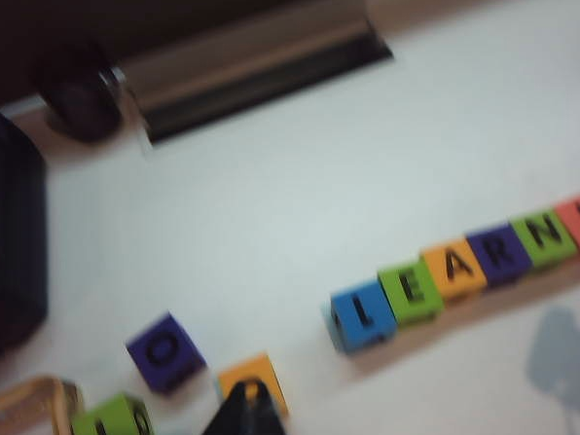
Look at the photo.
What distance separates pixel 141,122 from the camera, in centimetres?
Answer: Close to 63.3 centimetres.
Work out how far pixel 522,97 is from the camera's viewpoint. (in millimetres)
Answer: Maybe 602 millimetres.
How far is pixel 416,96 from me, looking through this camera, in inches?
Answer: Roughly 24.3 inches from the viewpoint.
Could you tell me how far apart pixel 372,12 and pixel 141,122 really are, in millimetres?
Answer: Roughly 396 millimetres in a straight line.
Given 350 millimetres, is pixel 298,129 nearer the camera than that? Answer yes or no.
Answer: No.
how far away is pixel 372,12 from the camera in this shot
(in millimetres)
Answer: It's roughly 704 millimetres from the lens.
